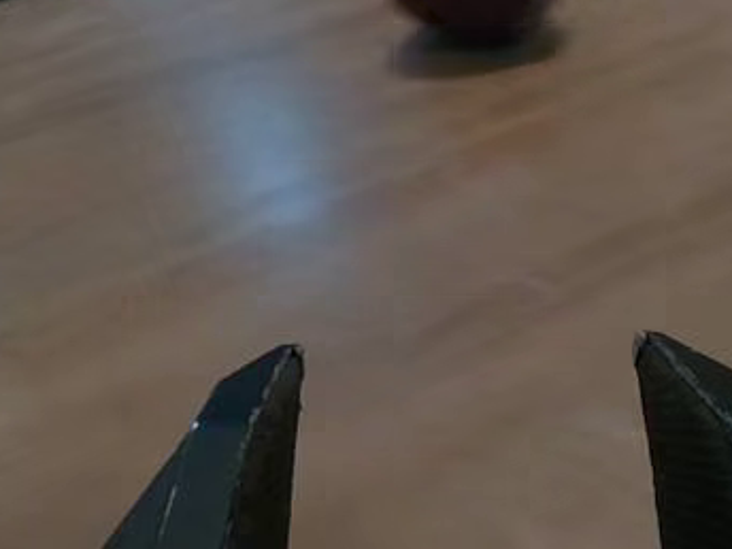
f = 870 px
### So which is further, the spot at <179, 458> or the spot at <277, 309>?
The spot at <277, 309>.

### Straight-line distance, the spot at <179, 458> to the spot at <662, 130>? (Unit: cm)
Around 28.1 cm.

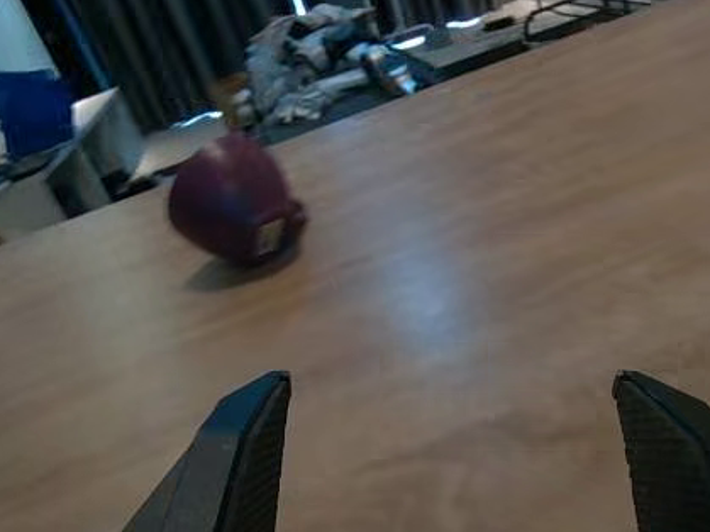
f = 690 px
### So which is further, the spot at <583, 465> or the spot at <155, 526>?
The spot at <583, 465>.

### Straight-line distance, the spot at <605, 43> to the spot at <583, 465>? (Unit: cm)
Around 59.9 cm.

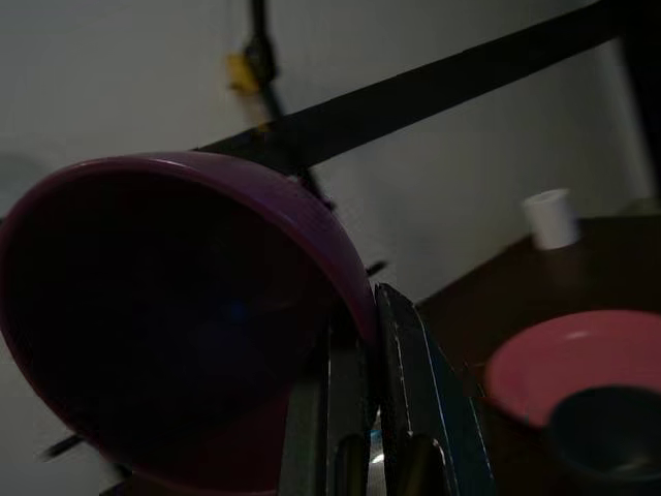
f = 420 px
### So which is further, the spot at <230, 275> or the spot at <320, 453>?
The spot at <230, 275>.

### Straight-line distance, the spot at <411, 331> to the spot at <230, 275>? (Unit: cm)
Around 9.1 cm.

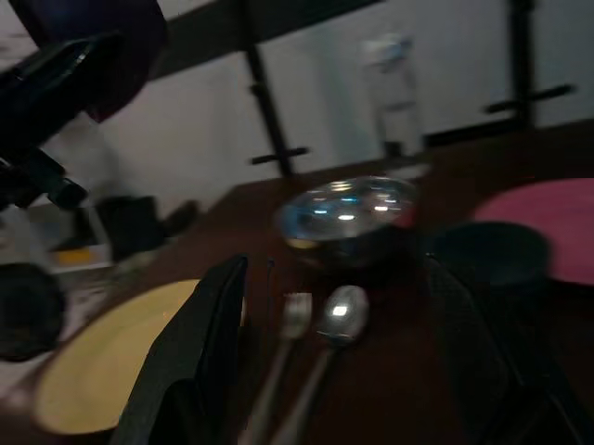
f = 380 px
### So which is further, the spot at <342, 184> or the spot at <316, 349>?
The spot at <342, 184>.

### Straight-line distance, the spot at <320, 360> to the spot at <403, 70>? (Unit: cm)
Around 45.6 cm.

